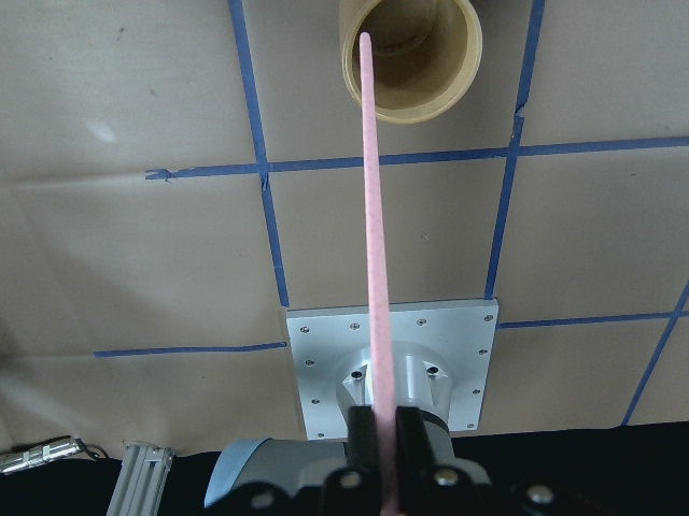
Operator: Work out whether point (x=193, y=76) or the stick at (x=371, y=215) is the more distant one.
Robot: point (x=193, y=76)
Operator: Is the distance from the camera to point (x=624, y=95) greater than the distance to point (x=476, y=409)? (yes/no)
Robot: no
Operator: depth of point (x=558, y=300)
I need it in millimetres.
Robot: 594 mm
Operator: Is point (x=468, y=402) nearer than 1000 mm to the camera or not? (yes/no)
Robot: yes
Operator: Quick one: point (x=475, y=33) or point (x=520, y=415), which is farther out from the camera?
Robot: point (x=520, y=415)
